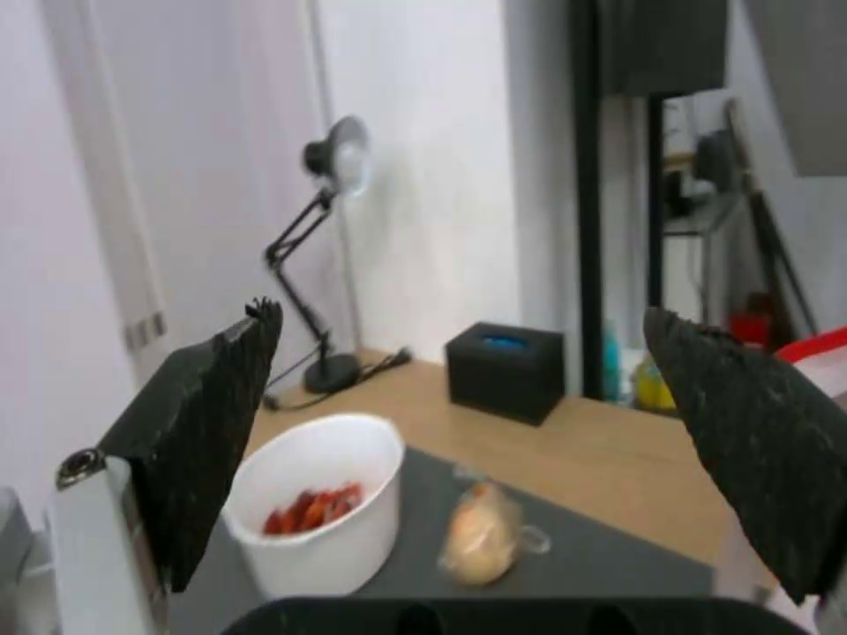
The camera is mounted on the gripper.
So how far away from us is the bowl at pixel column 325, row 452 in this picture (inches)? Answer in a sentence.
The estimated depth of the bowl at pixel column 325, row 452 from the camera is 26.4 in.
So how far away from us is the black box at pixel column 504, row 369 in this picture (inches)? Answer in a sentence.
The estimated depth of the black box at pixel column 504, row 369 from the camera is 30.4 in.
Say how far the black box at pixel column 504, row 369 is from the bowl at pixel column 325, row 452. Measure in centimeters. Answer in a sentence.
Going straight from the black box at pixel column 504, row 369 to the bowl at pixel column 325, row 452 covers 32.6 cm.
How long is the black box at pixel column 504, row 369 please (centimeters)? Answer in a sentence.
The longest measurement of the black box at pixel column 504, row 369 is around 22.0 cm.
